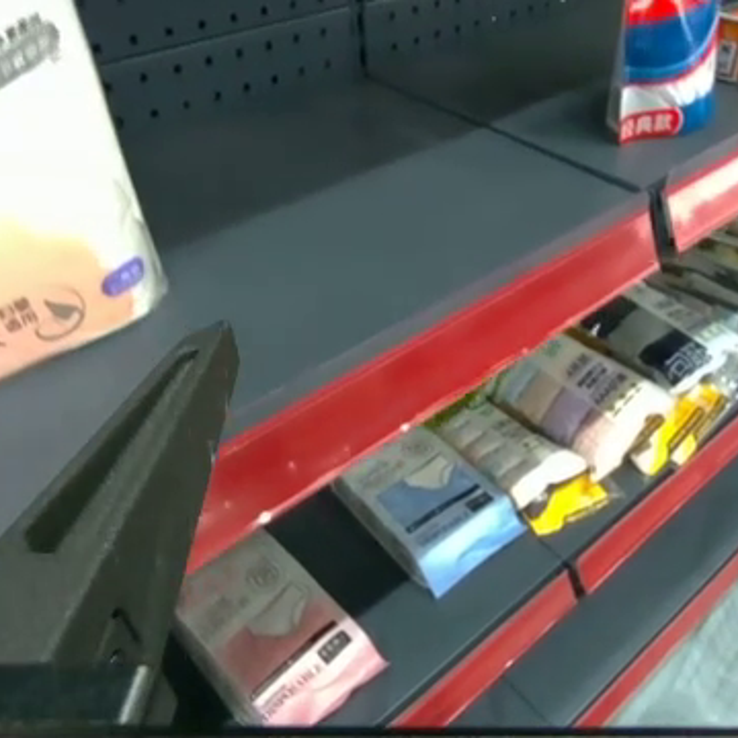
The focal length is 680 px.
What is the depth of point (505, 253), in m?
0.359
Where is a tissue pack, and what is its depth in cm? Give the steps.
Pixel: (281, 652)
Edges: (209, 680), (327, 596)
Apparent span = √((327 − 209)² + (680 − 596)²) = 145 px
Actual span ≈ 12.6 cm
Depth = focal length × actual span ÷ apparent span = 680 × 12.6 ÷ 145 = 59.1 cm
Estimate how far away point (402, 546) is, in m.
0.670
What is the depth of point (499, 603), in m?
0.672
